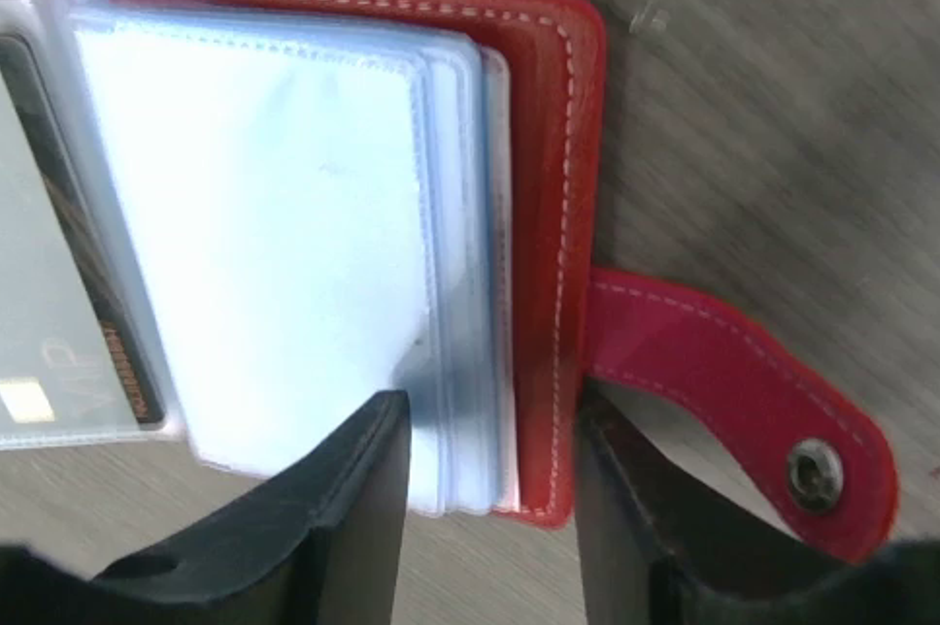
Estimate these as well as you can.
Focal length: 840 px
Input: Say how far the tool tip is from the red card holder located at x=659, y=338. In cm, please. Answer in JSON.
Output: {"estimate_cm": 3.7}
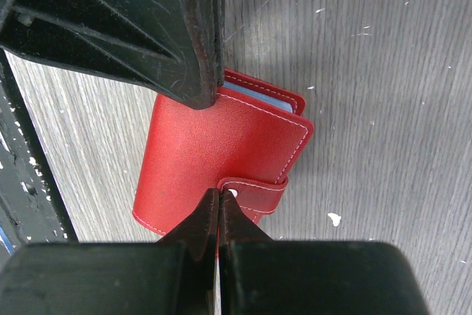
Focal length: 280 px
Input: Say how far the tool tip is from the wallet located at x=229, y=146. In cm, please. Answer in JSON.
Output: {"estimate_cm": 2.8}
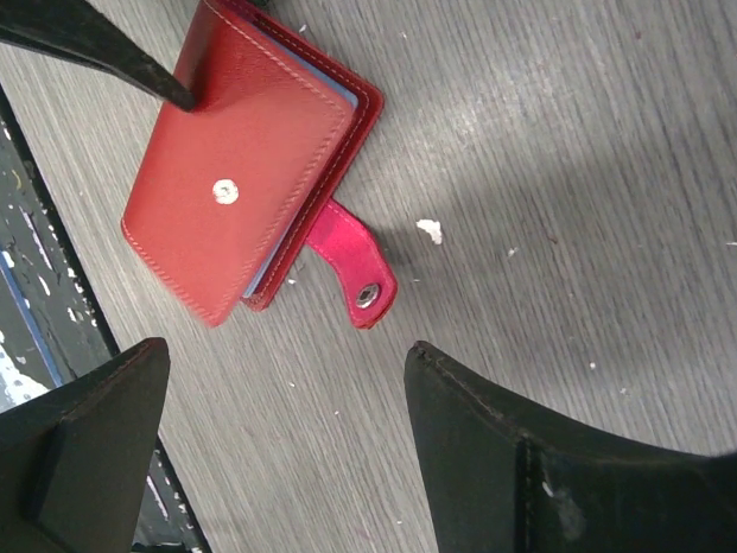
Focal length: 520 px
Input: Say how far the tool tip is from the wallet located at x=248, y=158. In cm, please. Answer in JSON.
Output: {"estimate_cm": 7.0}
